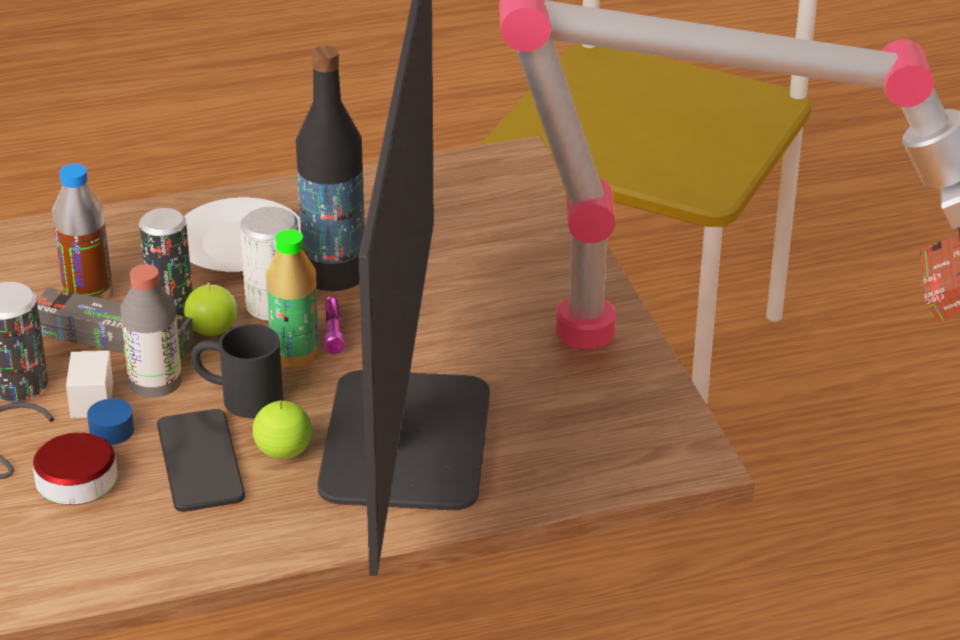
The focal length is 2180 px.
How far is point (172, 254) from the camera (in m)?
2.456
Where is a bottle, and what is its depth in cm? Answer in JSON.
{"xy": [81, 236], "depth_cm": 248.6}
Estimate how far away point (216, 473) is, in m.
2.296
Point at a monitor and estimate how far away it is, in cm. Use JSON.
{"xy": [389, 336], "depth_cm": 206.4}
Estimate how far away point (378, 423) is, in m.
1.999
